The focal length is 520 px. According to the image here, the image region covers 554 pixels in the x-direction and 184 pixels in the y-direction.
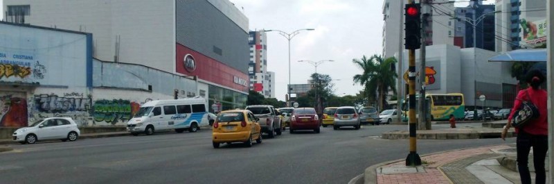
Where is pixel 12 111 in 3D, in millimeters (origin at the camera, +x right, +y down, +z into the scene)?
(-17290, 1266, 33656)

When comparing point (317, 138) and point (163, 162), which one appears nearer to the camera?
point (163, 162)

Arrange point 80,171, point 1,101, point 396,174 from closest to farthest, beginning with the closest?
1. point 396,174
2. point 80,171
3. point 1,101

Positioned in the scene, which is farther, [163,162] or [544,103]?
[163,162]

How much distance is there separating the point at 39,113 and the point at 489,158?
3169 centimetres

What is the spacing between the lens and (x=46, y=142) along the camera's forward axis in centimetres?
2673

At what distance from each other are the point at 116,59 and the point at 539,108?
59.0 metres

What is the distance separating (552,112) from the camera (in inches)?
199

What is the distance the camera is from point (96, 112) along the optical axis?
3978 cm

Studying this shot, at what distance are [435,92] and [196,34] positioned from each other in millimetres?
37029

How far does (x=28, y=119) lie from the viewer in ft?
113

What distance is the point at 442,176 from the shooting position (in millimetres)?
9312

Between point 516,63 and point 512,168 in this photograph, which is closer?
point 512,168

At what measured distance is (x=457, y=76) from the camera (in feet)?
260

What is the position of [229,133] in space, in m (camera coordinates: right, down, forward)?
(-1.69, 1.48, 18.36)

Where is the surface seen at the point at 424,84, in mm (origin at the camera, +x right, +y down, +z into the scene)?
(6985, -360, 24359)

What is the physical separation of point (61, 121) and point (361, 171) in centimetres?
2019

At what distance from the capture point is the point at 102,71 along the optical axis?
134 feet

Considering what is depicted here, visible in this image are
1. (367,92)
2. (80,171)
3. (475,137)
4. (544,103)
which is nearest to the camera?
(544,103)

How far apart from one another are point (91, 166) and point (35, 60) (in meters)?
25.2

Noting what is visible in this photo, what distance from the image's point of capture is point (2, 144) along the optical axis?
26047 mm

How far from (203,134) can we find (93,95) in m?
12.8

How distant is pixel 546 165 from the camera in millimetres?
9211
